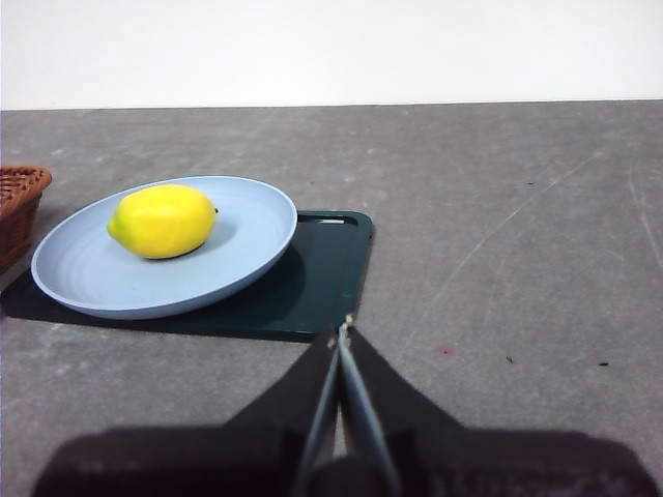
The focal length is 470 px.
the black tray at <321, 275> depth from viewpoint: 13.8 inches
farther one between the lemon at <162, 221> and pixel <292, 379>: the lemon at <162, 221>
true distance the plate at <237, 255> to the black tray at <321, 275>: 2.9 inches
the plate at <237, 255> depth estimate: 14.7 inches
